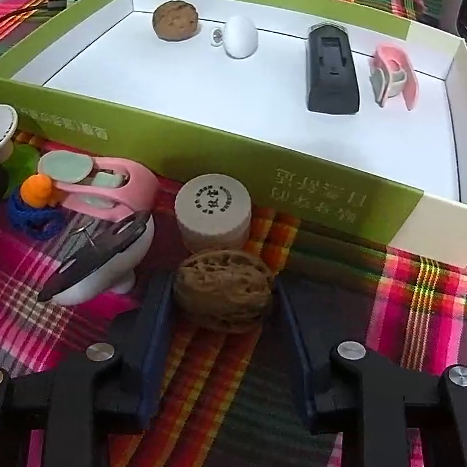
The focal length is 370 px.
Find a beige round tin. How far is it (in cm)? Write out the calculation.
Location: (213, 208)
Opposite edges: (174, 216), (251, 208)
Size in the image = sqrt((251 - 174)**2 + (216 - 208)**2) = 77 px
Physical size ~ 2.6 cm
Depth = focal length * physical size / size in the image = 370 * 2.6 / 77 = 12.5 cm
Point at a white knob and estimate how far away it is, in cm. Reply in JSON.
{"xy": [239, 36], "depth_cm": 20.1}
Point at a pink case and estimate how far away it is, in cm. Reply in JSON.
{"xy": [96, 181], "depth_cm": 13.5}
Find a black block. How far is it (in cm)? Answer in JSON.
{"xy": [333, 67], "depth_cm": 17.8}
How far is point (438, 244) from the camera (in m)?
0.122
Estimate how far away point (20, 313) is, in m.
0.119
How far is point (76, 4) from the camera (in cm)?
20.1
